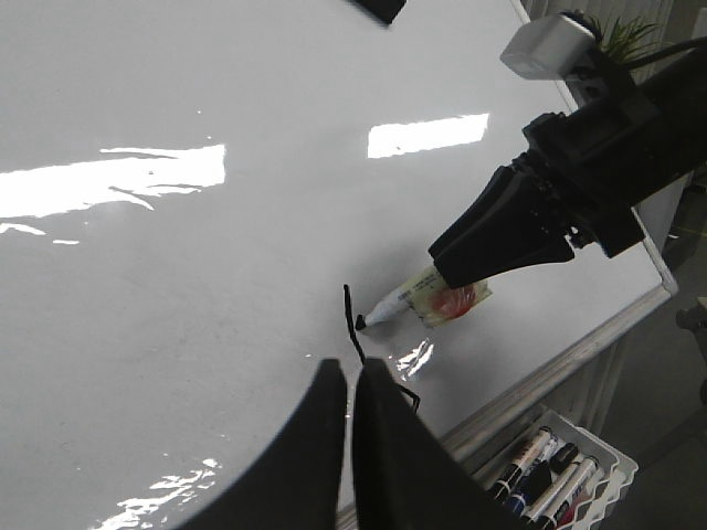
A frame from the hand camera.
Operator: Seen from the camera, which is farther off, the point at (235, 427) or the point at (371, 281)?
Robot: The point at (371, 281).
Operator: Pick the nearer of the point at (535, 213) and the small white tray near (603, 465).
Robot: The point at (535, 213).
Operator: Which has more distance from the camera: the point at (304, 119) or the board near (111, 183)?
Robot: The point at (304, 119).
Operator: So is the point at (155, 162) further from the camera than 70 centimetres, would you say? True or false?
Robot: False.
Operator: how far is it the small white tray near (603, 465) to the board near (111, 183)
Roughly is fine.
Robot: Approximately 55 centimetres.
